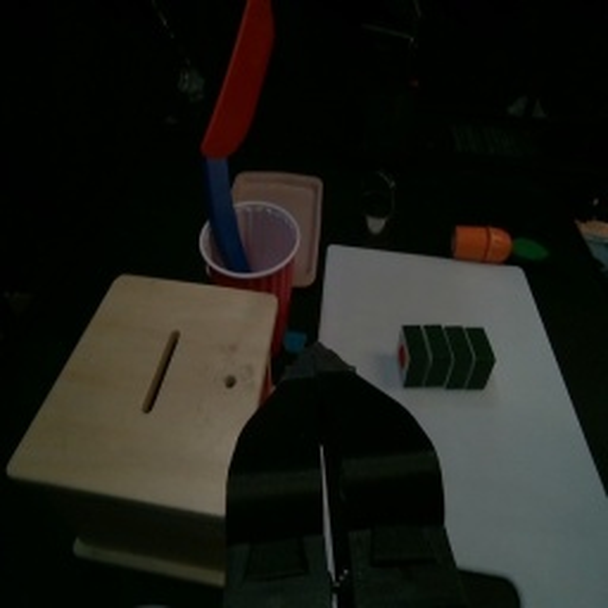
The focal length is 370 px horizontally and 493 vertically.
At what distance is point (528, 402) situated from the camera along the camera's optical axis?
39.1cm

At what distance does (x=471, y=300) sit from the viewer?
1.575ft

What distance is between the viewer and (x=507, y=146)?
694 millimetres

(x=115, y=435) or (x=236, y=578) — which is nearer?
(x=236, y=578)

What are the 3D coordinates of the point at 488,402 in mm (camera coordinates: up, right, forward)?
(-74, 197, 390)

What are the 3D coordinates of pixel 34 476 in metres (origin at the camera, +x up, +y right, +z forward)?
(-0.077, -0.168, 0.226)

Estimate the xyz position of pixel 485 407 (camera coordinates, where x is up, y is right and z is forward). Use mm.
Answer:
(-77, 192, 387)

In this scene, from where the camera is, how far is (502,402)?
1.281 feet

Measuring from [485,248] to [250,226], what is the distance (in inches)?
13.11

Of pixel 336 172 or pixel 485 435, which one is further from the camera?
pixel 336 172

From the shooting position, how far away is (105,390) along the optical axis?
0.867ft

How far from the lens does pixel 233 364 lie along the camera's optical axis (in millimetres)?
281

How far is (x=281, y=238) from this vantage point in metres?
0.40

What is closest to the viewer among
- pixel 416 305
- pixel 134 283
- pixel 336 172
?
pixel 134 283

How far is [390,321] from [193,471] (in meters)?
0.29

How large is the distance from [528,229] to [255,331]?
506 millimetres

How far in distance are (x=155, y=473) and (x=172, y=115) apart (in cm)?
67.2

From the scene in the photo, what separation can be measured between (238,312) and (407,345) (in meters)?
0.18

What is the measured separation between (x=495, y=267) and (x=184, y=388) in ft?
1.47

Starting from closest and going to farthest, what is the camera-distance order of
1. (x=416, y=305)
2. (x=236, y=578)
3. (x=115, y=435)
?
(x=236, y=578)
(x=115, y=435)
(x=416, y=305)

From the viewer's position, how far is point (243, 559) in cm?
7.0

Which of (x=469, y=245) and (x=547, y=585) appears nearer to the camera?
(x=547, y=585)

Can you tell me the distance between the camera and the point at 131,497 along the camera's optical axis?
221 mm
